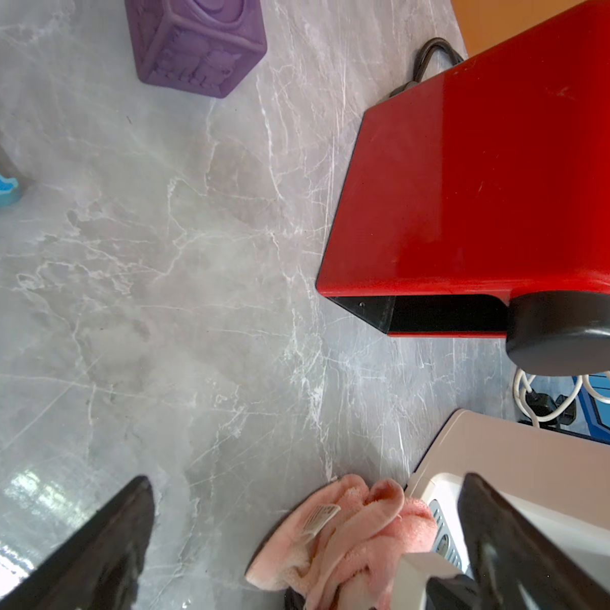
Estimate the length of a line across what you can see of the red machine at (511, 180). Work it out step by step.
True size ≈ 19.3 cm
Endpoints: (506, 353), (517, 35)
Size in pixels = √((517 − 506)² + (353 − 35)²) = 318 px
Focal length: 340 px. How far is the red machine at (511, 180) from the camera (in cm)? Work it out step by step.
Depth = focal length × true size ÷ size in pixels = 340 × 19.3 ÷ 318 = 20.6 cm
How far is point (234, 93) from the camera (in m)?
0.238
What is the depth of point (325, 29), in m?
0.295
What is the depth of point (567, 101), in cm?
18.4
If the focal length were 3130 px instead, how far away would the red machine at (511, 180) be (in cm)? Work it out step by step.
Depth = focal length × true size ÷ size in pixels = 3130 × 19.3 ÷ 318 = 190.0 cm
